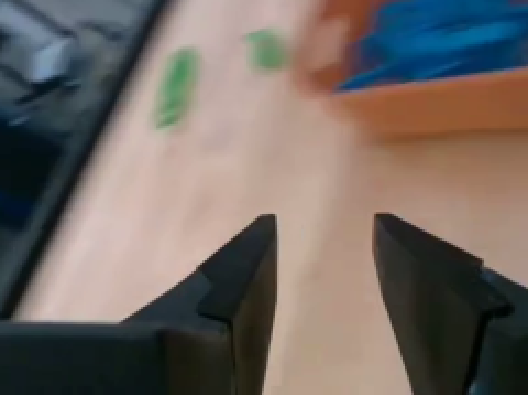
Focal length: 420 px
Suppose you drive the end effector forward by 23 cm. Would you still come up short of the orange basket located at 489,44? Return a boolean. False
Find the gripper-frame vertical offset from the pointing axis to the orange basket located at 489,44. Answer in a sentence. To line the gripper up with the orange basket located at 489,44 in its own frame, it must move 4.2 cm up.
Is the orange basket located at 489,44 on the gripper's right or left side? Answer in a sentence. From the hand's current position, the orange basket located at 489,44 is to the right.
